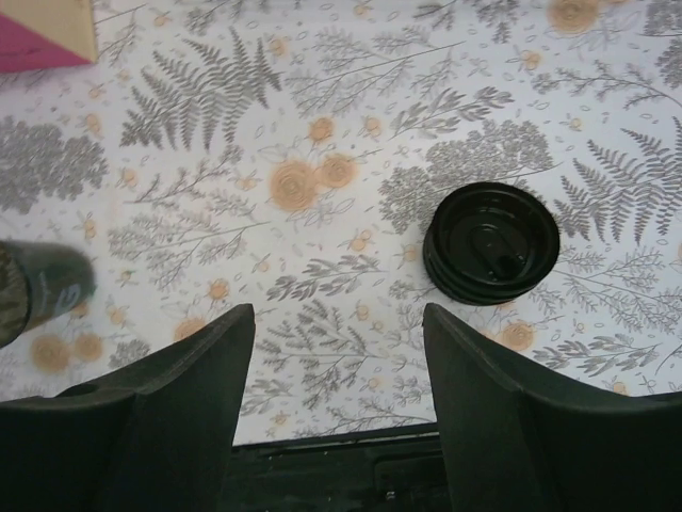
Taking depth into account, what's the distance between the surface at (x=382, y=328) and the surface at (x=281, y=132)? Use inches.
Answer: 7.8 inches
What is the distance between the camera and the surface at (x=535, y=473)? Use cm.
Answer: 6.3 centimetres
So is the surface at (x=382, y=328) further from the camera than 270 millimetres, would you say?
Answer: yes
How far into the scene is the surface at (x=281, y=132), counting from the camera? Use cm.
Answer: 37.3 centimetres
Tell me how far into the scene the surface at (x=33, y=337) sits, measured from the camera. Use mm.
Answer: 405 millimetres
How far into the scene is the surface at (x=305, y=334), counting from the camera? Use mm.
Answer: 390 millimetres
